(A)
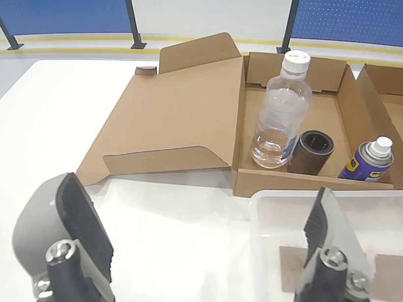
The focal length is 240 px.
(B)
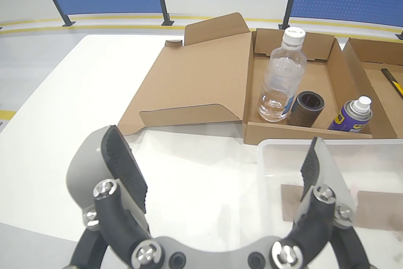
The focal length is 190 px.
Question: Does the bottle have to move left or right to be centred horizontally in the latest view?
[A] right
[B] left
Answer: B

